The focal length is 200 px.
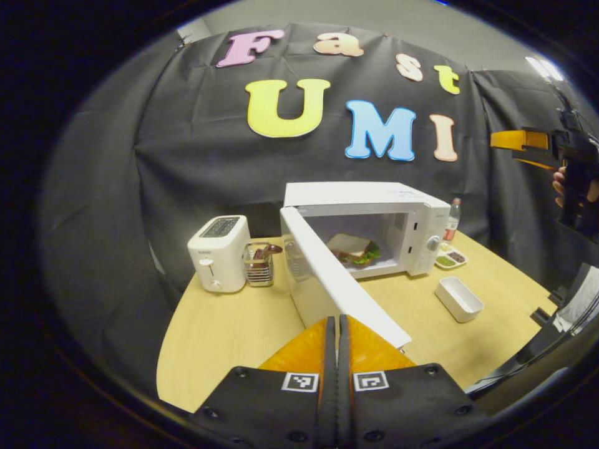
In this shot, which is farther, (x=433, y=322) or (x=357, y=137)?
(x=357, y=137)

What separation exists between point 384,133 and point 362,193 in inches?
19.96

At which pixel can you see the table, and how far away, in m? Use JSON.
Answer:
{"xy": [228, 324], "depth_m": 0.405}

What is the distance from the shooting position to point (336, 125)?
0.737m

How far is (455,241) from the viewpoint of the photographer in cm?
72.0

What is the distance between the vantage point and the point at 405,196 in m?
0.493

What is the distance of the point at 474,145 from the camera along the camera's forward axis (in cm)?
77.0

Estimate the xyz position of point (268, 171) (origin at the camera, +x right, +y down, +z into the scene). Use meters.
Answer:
(-0.129, -0.240, 0.770)

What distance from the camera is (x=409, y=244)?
0.513 meters

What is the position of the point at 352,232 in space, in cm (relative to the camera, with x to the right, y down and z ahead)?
(17.9, 3.0, 66.4)

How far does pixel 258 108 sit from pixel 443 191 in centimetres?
104.6

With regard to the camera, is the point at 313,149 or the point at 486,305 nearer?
the point at 486,305

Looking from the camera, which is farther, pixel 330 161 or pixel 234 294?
pixel 330 161

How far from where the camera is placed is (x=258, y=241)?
80.7 centimetres

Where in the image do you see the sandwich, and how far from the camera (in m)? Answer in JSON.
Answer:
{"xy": [351, 249], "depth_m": 0.576}

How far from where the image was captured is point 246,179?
2.516ft

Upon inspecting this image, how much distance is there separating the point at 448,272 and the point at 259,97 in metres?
1.048

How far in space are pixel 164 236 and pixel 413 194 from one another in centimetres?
105.1

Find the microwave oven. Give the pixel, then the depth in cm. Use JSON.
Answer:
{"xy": [371, 206], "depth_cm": 43.9}

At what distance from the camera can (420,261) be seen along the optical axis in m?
0.506
